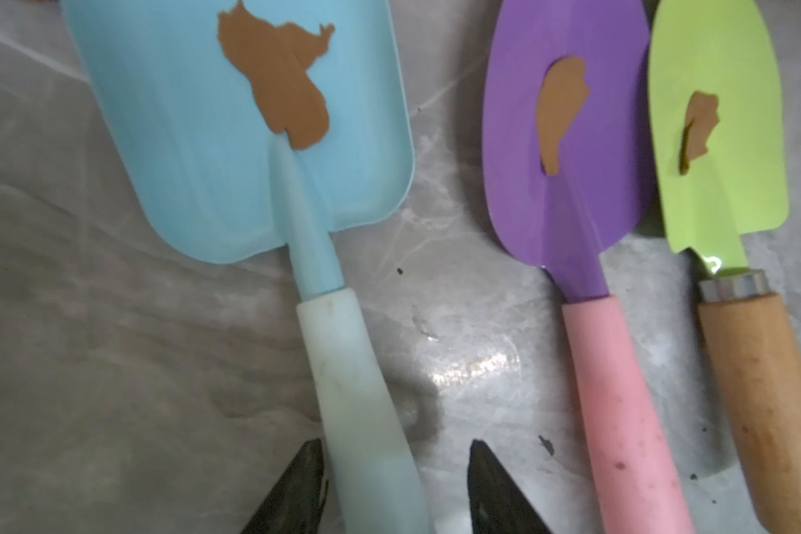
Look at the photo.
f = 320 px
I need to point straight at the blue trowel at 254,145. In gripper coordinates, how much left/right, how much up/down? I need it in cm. Left 4.0 cm, up 7.9 cm
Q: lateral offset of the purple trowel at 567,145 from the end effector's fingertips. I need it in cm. Right 6.0 cm
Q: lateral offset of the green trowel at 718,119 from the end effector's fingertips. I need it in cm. Right 12.4 cm
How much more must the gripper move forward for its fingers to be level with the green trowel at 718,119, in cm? About 7.3 cm
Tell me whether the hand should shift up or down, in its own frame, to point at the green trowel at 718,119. Up
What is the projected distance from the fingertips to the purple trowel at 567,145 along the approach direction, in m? About 0.057 m
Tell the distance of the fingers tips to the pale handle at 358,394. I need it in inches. About 1.1 in
